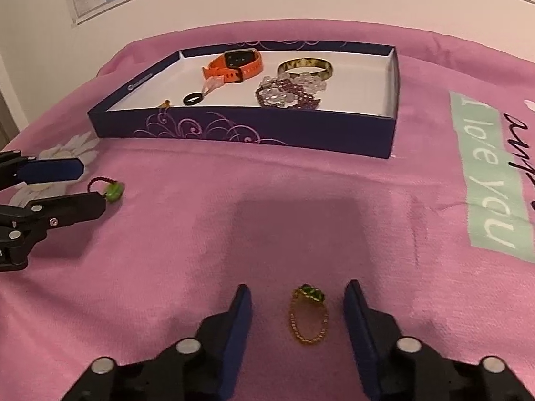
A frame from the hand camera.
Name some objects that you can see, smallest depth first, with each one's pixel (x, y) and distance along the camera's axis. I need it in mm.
- gold beaded ring: [309, 293]; 123 mm
- dark blue box: [356, 114]; 173 mm
- gold patterned bangle: [327, 72]; 281 mm
- orange watch: [237, 66]; 329 mm

